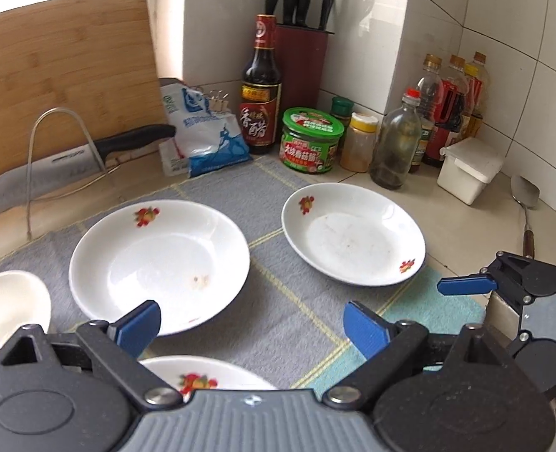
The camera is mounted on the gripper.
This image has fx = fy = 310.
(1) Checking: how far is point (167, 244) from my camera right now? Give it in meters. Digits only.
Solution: 0.337
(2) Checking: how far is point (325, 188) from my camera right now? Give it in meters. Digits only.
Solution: 0.427
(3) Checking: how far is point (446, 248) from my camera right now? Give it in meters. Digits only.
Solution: 0.416
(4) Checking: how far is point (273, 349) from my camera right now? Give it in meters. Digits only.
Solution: 0.264
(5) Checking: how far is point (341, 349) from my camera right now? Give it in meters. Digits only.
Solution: 0.271
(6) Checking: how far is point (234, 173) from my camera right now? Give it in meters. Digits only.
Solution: 0.483
